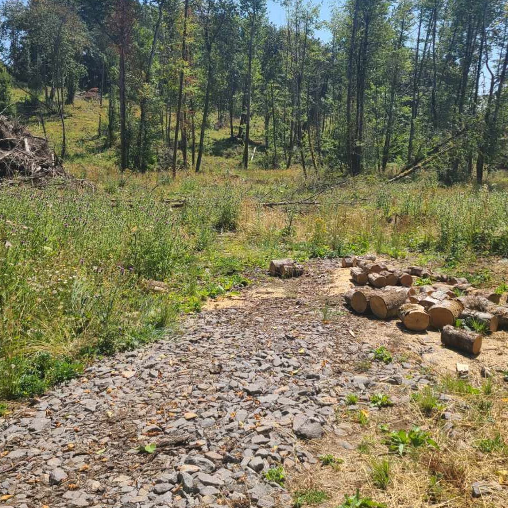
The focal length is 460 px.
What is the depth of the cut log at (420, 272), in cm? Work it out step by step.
Edge pixels: (405, 270), (431, 274)
Real size ≈ 35.7 cm
Size in pixels = √((431 - 405)² + (274 - 270)²) = 26 px
Distance = focal length × real size / size in pixels = 460 × 35.7 / 26 = 631.6 cm
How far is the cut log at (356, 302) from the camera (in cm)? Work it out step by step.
Edge pixels: (358, 287), (358, 314)
Real size ≈ 28.7 cm
Size in pixels = 314 - 287 = 27 px
Distance = focal length × real size / size in pixels = 460 × 28.7 / 27 = 489.0 cm
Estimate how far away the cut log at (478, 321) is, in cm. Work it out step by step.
Edge pixels: (461, 313), (497, 327)
Real size ≈ 37.0 cm
Size in pixels = √((497 - 461)² + (327 - 313)²) = 39 px
Distance = focal length × real size / size in pixels = 460 × 37.0 / 39 = 436.4 cm
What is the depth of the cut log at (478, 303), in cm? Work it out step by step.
Edge pixels: (461, 298), (495, 306)
Real size ≈ 35.6 cm
Size in pixels = √((495 - 461)² + (306 - 298)²) = 35 px
Distance = focal length × real size / size in pixels = 460 × 35.6 / 35 = 467.9 cm
